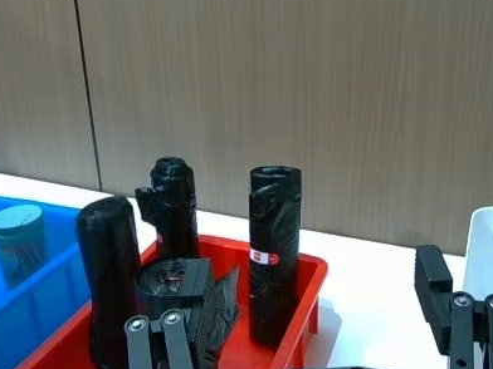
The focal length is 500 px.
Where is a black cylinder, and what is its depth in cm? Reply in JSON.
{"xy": [276, 186], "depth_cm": 41.8}
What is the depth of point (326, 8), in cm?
55.9
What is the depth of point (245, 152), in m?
0.649
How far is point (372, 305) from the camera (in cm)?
51.5
